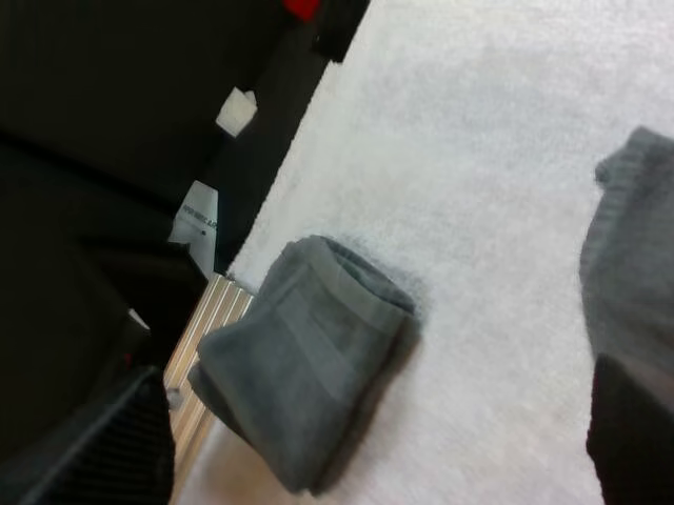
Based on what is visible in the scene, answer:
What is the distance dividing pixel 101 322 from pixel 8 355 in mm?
151

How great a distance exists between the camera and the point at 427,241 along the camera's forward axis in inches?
18.00

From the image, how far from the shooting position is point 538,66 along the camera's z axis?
0.440 m

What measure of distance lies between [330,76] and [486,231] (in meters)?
0.249

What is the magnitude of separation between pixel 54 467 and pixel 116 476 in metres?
0.014

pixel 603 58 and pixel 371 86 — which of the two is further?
pixel 371 86

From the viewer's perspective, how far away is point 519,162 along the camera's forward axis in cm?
42.6

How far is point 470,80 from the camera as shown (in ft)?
1.568

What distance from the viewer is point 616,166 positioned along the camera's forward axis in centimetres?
37.7

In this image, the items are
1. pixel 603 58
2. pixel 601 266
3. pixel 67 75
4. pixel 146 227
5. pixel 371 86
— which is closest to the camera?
pixel 601 266

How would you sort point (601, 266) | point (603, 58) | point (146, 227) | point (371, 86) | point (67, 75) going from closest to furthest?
point (601, 266)
point (603, 58)
point (371, 86)
point (67, 75)
point (146, 227)

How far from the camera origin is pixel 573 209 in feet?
1.283

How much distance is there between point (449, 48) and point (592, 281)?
23.4cm

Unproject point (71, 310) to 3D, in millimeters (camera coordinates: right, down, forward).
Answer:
(-462, 82, 1091)

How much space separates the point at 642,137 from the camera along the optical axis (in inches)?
14.73

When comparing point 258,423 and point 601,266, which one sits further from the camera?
point 258,423

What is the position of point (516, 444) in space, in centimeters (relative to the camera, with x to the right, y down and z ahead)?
(9.8, 10.4, 36.9)

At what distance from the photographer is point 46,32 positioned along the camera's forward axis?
91.2cm

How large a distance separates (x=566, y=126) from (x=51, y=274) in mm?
894

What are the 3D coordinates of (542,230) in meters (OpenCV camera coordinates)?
(0.123, -0.020, 0.399)

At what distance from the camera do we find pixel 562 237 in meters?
0.390

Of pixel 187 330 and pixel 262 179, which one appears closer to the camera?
pixel 187 330

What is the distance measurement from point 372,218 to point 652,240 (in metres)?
0.213
